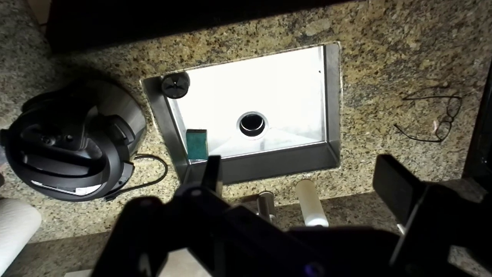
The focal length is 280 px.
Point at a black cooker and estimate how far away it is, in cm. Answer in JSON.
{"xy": [69, 154], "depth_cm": 55.2}
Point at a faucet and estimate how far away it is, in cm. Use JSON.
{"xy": [266, 203], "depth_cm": 68.4}
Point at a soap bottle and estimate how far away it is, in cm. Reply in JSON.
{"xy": [311, 202], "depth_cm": 86.3}
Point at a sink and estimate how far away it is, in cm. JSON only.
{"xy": [334, 108], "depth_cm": 87.5}
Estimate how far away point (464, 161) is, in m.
0.923
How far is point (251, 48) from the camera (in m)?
0.732
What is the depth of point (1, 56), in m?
0.697
